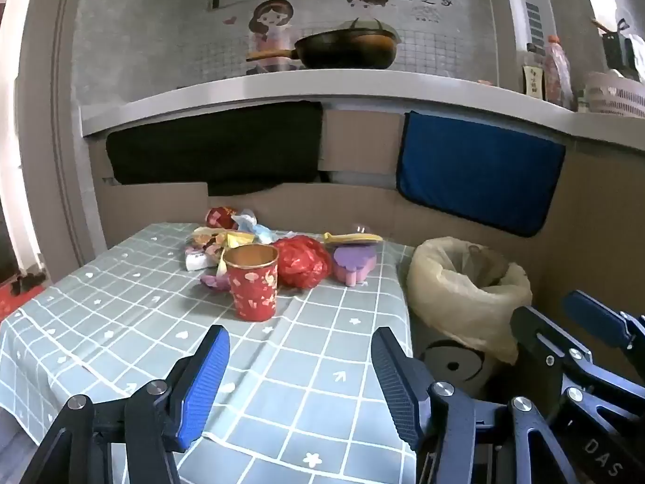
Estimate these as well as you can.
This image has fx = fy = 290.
The estimated depth of the red paper cup from the camera is 328 millimetres.
At full length, the red paper cup measures close to 97 millimetres.
Measured across, the red paper cup comes to 54 millimetres.
